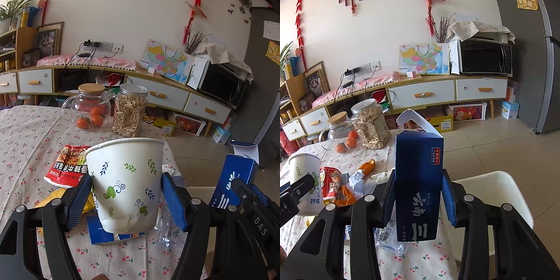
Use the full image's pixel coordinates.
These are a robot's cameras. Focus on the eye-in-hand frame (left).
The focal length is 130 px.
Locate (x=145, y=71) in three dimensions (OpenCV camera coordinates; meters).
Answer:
(0.053, -0.517, 0.909)

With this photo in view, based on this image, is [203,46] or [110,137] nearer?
[110,137]

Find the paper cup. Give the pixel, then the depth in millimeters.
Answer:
(127,185), 97 millimeters

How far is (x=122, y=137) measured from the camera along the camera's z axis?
1.357ft

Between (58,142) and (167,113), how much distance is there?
1.011 m

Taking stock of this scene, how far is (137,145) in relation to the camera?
0.348ft

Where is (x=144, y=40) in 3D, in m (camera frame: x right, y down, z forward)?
(0.062, -0.829, 0.874)

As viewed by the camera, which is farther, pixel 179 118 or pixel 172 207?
pixel 179 118

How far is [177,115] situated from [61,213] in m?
1.118

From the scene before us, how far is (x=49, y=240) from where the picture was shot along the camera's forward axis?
37 millimetres

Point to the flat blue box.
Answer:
(105,233)

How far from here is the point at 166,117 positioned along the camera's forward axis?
1185 millimetres

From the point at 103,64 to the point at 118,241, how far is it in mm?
936

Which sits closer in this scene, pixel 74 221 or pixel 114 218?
pixel 74 221

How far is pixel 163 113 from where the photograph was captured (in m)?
1.197

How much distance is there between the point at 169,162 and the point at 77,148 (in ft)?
0.853

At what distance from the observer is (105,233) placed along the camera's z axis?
17.8 cm

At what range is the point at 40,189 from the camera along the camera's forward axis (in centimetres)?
20.8

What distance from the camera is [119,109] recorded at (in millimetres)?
366
